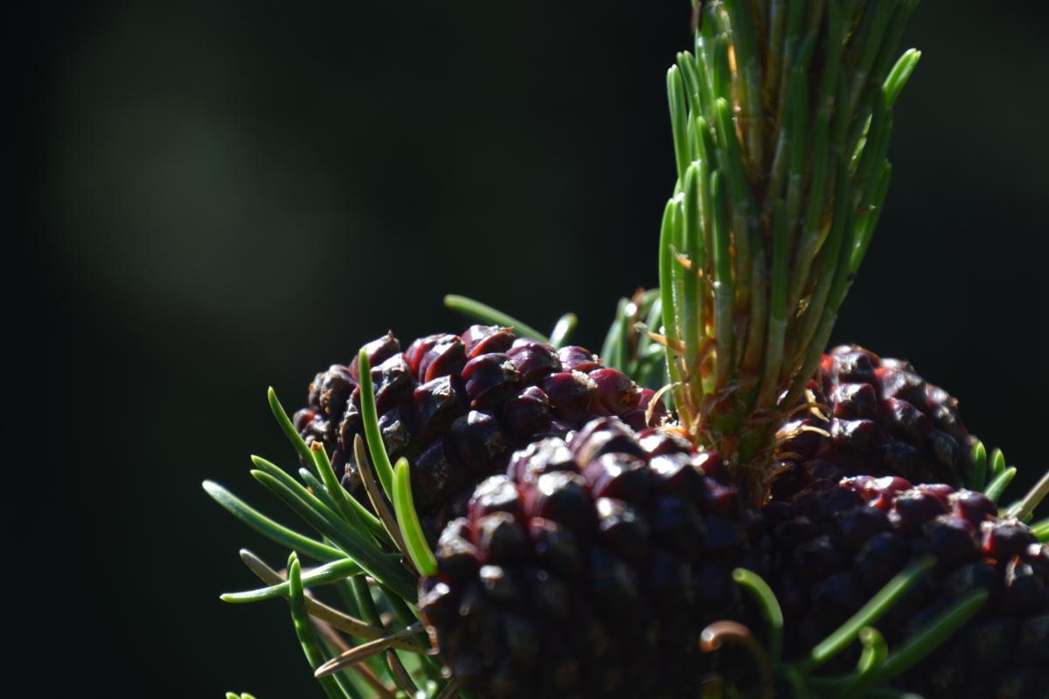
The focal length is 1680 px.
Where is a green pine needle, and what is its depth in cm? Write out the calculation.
Pixel: (373, 426)
Opposite edges: (361, 348), (392, 501)
Apparent size = sqrt((392 - 361)^2 + (501 - 348)^2) = 156 px
Actual size: about 1.8 cm
Distance = focal length * actual size / apparent size = 1680 * 1.8 / 156 = 19.4 cm
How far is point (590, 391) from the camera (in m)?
0.20
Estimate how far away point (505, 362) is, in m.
0.21
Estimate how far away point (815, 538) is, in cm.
18.8
